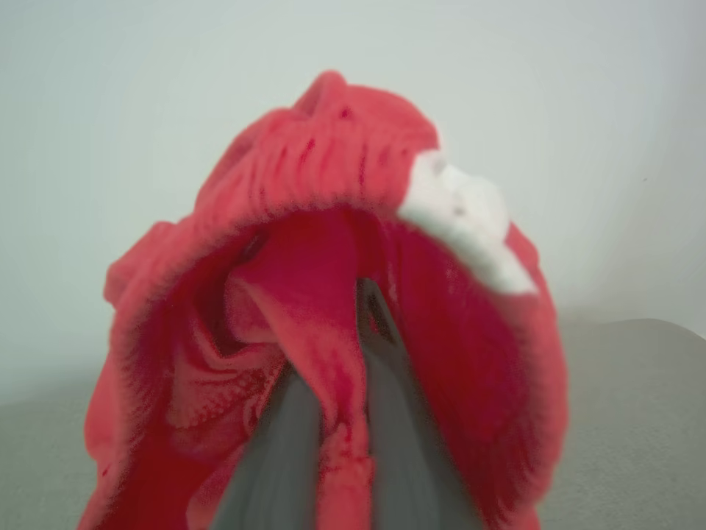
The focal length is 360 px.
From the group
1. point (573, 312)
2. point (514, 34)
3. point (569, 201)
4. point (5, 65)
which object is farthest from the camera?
point (573, 312)

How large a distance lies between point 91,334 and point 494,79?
1.985 feet

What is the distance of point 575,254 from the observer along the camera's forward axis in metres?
0.64

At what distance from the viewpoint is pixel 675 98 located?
0.53 meters

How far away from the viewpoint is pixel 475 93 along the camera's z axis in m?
0.44

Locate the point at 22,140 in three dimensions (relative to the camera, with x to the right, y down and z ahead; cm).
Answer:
(-32.2, -12.2, 32.6)

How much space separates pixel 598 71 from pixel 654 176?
0.24 m

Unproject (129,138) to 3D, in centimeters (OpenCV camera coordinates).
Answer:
(-22.9, -12.9, 35.4)

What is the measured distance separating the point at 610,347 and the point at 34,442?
74.8 centimetres

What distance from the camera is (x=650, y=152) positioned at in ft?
1.85

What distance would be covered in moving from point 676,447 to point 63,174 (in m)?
0.73

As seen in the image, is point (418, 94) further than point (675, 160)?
No

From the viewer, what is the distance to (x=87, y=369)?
1.540 feet

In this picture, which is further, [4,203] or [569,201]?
[569,201]

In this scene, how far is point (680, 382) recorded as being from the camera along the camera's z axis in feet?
1.58

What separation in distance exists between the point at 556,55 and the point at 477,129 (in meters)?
0.13

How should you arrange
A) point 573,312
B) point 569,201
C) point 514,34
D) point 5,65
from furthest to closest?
point 573,312 → point 569,201 → point 514,34 → point 5,65

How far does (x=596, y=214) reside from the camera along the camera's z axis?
60.0 centimetres

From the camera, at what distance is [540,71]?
1.469 ft

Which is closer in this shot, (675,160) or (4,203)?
(4,203)

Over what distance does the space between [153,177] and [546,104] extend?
1.614 feet

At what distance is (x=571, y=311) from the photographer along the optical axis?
71.8 centimetres

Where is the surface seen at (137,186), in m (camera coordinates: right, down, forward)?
(-0.235, -0.086, 0.378)
